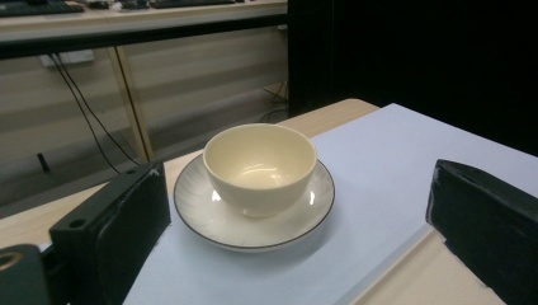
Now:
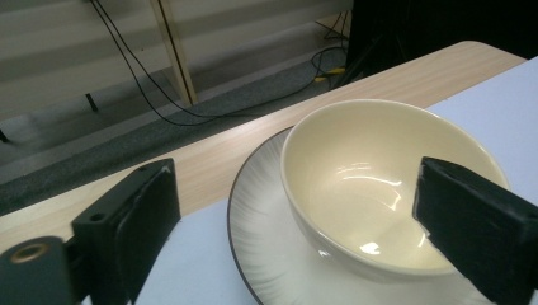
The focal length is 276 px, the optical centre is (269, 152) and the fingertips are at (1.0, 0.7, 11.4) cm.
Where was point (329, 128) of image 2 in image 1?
[236, 140]
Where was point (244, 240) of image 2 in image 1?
[185, 206]
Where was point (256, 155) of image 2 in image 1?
[194, 162]
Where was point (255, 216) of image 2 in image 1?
[192, 197]
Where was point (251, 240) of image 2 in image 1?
[190, 207]
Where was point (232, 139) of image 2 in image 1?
[180, 163]
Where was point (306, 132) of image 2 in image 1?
[221, 141]
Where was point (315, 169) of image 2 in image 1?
[229, 166]
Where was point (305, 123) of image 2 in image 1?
[220, 136]
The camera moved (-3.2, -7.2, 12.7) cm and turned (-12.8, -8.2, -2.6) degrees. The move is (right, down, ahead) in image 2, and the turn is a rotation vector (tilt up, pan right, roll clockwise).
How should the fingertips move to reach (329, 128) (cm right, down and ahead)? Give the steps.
Same point in image 1: (236, 140)
Lens distortion: small
With the camera's turn undone = (236, 140) rotated by (12.8, 8.2, 2.6) degrees = (277, 76)
Disparity in x = 277 - 329 = -52 px
Pixels from centre = 277 - 269 = 8 px
Depth = (focal length · move right - pixels from centre · move ahead) / disparity = (276 · (-3.2) - 8 · 12.7) / (-52) = (-883.2 - 101.6) / (-52) = -984.8 / (-52) = 18.9 cm
Right of the camera = (x - centre x) · depth / focal length = (329 - 269) · 18.9 / 276 = 4.1 cm
Down from the camera = (y - centre y) · depth / focal length = (128 - 152) · 18.9 / 276 = -1.6 cm
From the fingertips = (right, down, depth) - fingertips = (4.1, -1.6, 18.9) - (1.0, 0.7, 11.4) = (3.1, -2.3, 7.5) cm
Would closing now pinch that exact spot? no
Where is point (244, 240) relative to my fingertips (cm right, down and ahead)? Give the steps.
Same point in image 1: (185, 206)
Lens distortion: small
With the camera's turn undone = (185, 206) rotated by (12.8, 8.2, 2.6) degrees = (227, 140)
Disparity in y = 140 - 240 = -100 px
Pixels from centre = 140 - 152 = -12 px
Depth = (focal length · move down - pixels from centre · move ahead) / disparity = (276 · (-7.2) - (-12) · 12.7) / (-100) = (-1987.2 - (-152.4)) / (-100) = -1834.8 / (-100) = 18.3 cm
Right of the camera = (x - centre x) · depth / focal length = (244 - 269) · 18.3 / 276 = -1.7 cm
Down from the camera = (y - centre y) · depth / focal length = (240 - 152) · 18.3 / 276 = 5.8 cm
From the fingertips = (right, down, depth) - fingertips = (-1.7, 5.8, 18.3) - (1.0, 0.7, 11.4) = (-2.7, 5.1, 6.9) cm
Would closing now pinch that exact spot? no
